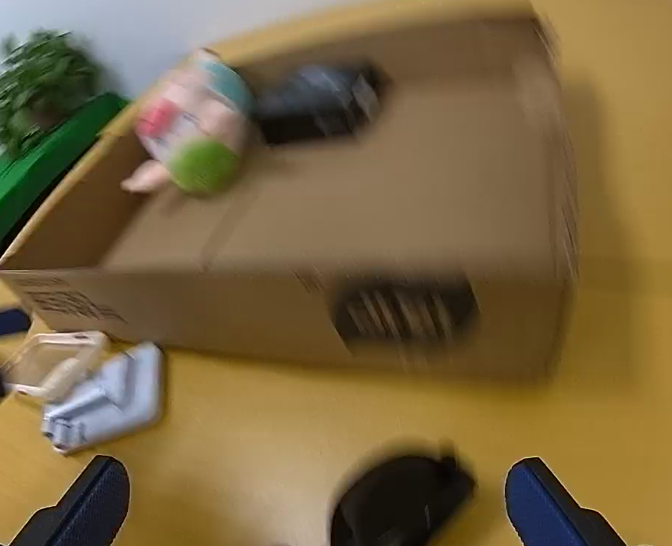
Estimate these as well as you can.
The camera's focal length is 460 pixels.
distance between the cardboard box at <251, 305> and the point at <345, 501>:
11 cm
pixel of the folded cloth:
can't see any folded cloth
